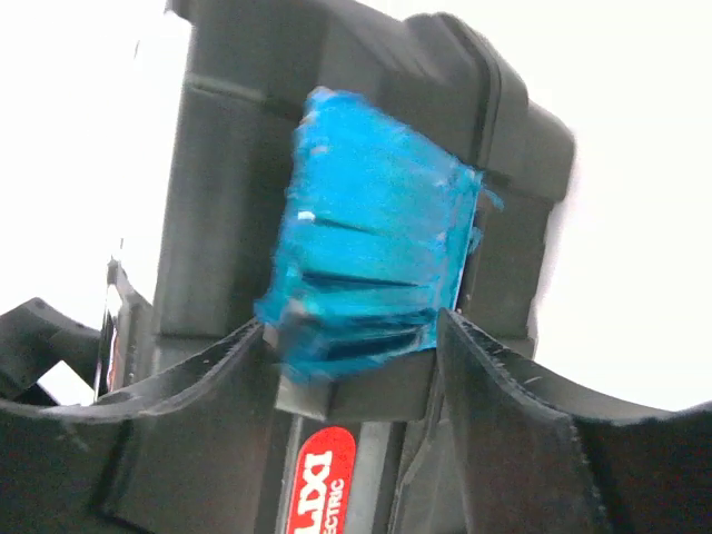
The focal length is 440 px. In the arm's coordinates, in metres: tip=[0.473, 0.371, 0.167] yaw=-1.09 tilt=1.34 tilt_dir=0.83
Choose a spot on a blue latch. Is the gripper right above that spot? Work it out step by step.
Blue latch: pixel (373, 256)
Where the gripper would land: (357, 319)
Gap right in the picture: about 0.007 m
Gap up in the picture: about 0.021 m
Picture right, in the arm's axes = (cos(yaw), sin(yaw)) = (cos(-1.09), sin(-1.09)) = (0.462, -0.887)
Picture up, in the arm's axes = (-sin(yaw), cos(yaw)) = (0.887, 0.462)
Move = gap right * picture right + gap up * picture up = 0.007 * (0.462, -0.887) + 0.021 * (0.887, 0.462) = (0.022, 0.003) m
Target = tip + move = (0.473, 0.371) + (0.022, 0.003) = (0.495, 0.374) m
Length of the move = sqrt(0.022^2 + 0.003^2) = 0.022 m
Lined up (within 0.02 m)? 0.022 >= 0.02, so no
